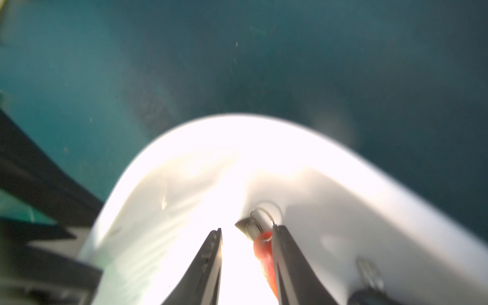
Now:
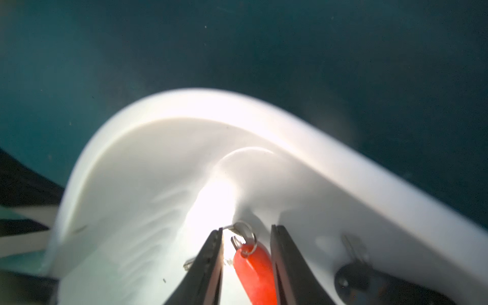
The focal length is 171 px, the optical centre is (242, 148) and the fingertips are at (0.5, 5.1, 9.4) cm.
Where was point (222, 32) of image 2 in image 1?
[252, 50]
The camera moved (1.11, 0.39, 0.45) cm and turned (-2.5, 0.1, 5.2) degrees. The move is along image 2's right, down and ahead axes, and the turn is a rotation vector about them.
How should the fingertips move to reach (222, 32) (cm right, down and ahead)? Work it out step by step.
Same point in image 1: (252, 50)
Lens distortion: small
Corrected for the turn = (252, 50) rotated by (2.5, -0.1, -5.2) degrees = (242, 39)
Shift in x = 242 - 222 = 20 px
Pixels from centre = 242 - 242 = 0 px
Depth = (focal length * move right - pixels from centre * move ahead) / shift = (171 * 1.11 - 0 * 0.45) / 20 = (189.81 - 0) / 20 = 189.81 / 20 = 9.5 cm
Right of the camera ~ -1.1 cm
Down from the camera ~ -6.0 cm
Offset = (right, down, depth) - fingertips = (-1.1, -6.0, 9.5) - (0.5, 5.1, 9.4) = (-1.6, -11.1, 0.1) cm
Would the fingertips close on that exact spot? no
